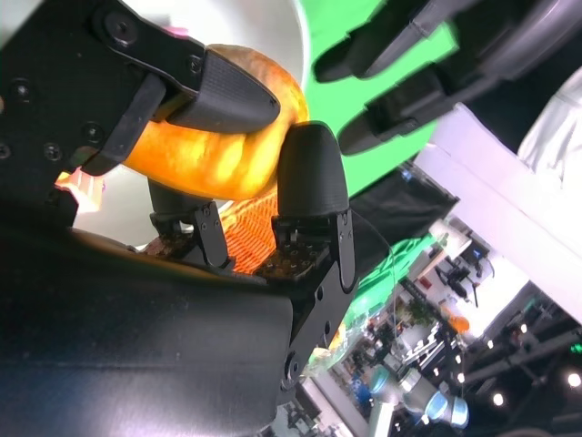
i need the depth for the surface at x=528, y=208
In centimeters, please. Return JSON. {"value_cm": 196.1}
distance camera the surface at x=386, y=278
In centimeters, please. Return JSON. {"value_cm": 100.9}
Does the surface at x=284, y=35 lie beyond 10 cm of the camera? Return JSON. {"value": true}
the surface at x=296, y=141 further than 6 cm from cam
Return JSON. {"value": true}
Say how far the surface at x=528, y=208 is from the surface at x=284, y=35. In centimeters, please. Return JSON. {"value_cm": 215.9}
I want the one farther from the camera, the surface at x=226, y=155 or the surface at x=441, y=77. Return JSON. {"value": "surface at x=441, y=77"}
